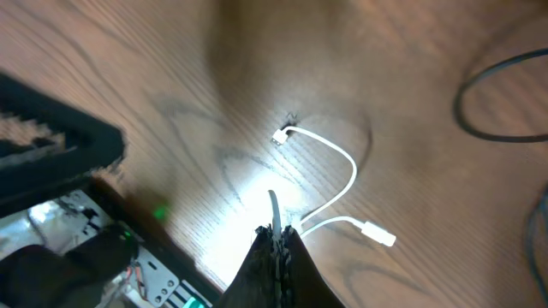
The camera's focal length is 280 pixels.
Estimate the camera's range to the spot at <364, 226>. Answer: 32.0 cm
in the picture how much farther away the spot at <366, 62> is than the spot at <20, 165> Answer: 18.1 cm
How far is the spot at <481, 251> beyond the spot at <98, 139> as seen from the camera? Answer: 16.8 cm
